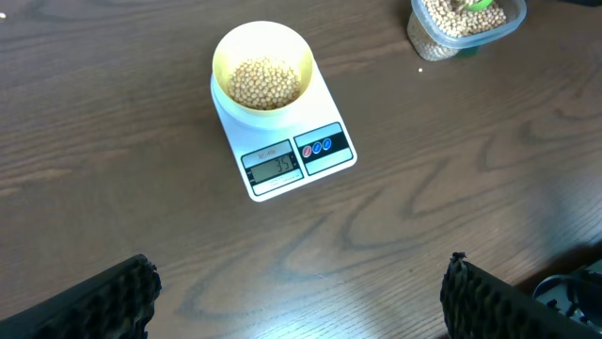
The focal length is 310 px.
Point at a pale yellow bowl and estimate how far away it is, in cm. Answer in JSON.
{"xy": [261, 35], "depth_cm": 37.7}
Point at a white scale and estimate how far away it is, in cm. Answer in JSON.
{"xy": [281, 174], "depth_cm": 39.2}
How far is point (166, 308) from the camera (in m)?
0.354
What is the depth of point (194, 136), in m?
0.410
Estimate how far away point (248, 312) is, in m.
0.362
